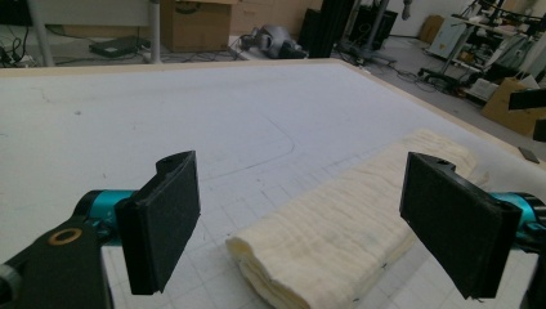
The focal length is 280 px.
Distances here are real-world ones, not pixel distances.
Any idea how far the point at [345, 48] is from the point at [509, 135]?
Approx. 1867 mm.
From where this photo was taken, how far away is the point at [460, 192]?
Approx. 72 mm.
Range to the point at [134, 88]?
Approx. 341 mm.
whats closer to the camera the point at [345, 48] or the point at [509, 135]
The point at [509, 135].
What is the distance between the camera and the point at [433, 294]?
Approx. 196 mm.
